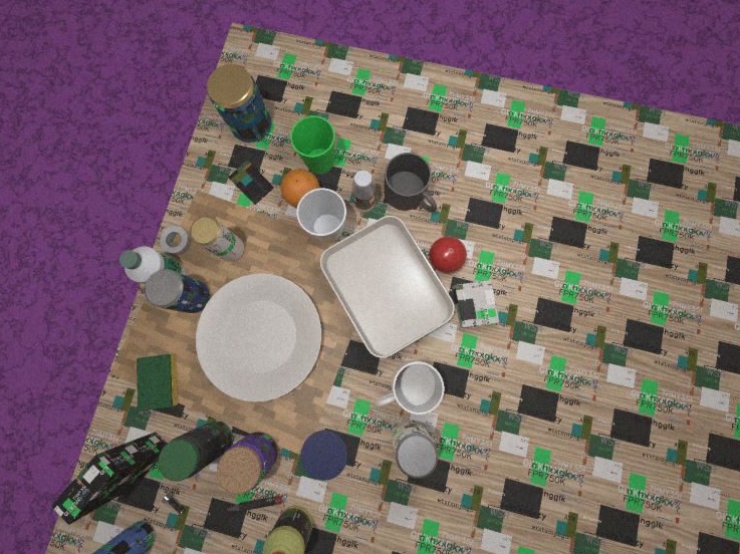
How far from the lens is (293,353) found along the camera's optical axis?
30.29 inches

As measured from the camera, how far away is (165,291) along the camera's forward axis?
26.52 inches

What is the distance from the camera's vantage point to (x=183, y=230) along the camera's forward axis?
2.620 feet

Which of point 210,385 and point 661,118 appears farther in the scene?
point 661,118

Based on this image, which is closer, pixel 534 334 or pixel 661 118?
pixel 534 334

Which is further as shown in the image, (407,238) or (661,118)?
(661,118)

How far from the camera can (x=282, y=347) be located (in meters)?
0.773

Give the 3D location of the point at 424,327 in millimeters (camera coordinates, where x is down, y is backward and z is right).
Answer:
(96, -778, 102)

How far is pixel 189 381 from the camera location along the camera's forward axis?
768mm

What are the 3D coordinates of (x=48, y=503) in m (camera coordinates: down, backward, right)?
(0.826, -1.471, -1.175)

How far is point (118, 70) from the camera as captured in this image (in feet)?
5.804

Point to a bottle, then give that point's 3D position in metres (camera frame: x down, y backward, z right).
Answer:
(363, 191), at (-0.154, -0.728, -0.011)

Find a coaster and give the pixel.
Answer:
[323, 455]

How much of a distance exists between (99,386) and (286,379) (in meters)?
1.202

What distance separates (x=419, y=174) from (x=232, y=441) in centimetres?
62.3

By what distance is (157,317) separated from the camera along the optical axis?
2.588ft

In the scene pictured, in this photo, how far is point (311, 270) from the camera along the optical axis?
802 millimetres

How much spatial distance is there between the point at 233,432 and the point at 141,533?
0.700 ft

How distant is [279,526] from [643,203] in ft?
2.919

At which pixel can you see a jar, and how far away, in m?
[194,451], 0.605 m
